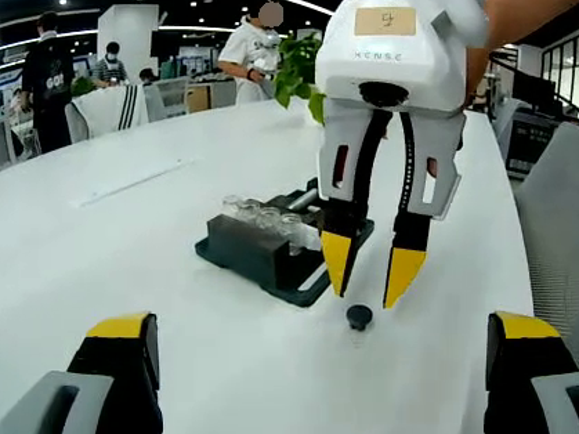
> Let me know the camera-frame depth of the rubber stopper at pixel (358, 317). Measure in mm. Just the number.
195
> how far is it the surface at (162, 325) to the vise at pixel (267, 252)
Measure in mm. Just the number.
104
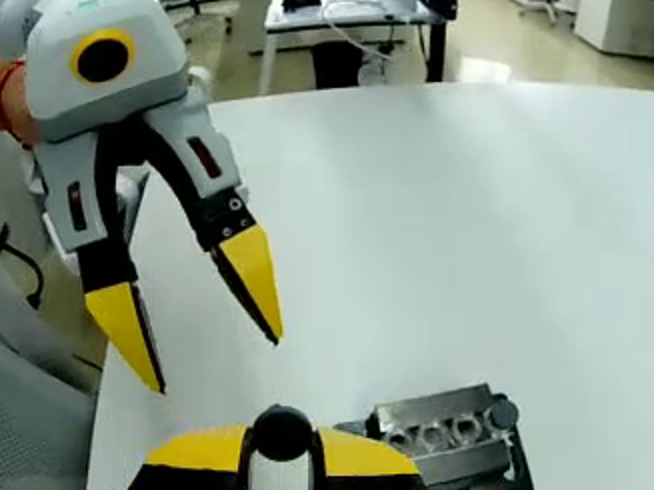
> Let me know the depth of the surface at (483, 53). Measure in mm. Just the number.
2545
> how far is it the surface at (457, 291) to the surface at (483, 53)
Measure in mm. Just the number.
2725
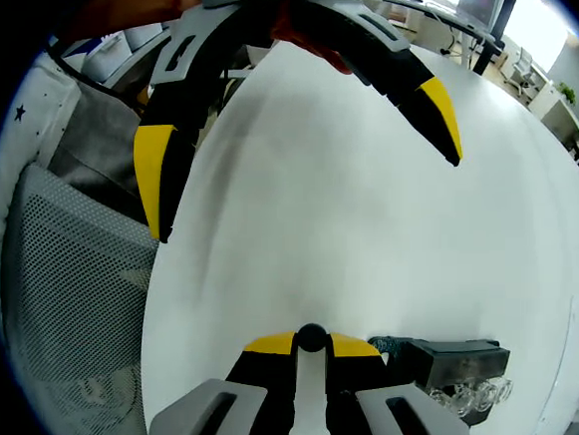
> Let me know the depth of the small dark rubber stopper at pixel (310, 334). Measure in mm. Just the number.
112
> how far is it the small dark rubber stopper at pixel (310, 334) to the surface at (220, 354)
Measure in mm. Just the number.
73
